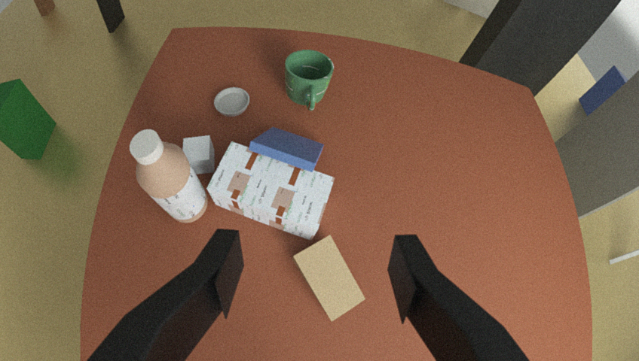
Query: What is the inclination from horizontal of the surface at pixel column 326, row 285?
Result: About 15°
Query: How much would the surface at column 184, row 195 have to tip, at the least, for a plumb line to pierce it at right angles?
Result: About 90°
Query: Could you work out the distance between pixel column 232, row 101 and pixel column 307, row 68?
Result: About 140 mm
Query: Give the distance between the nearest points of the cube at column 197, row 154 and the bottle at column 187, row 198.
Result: About 12 mm
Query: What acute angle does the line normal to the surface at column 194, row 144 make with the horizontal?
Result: About 90°
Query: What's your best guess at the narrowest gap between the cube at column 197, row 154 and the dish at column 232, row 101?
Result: About 59 mm
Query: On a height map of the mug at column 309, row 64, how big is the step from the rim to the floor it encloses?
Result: About 60 mm
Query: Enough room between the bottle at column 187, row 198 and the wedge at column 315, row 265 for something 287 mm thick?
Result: No
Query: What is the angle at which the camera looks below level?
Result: About 64°
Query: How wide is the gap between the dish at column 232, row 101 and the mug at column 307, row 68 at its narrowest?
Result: About 62 mm
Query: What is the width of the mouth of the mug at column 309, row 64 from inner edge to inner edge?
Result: About 69 mm
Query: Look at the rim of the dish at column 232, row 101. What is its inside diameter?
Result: About 53 mm
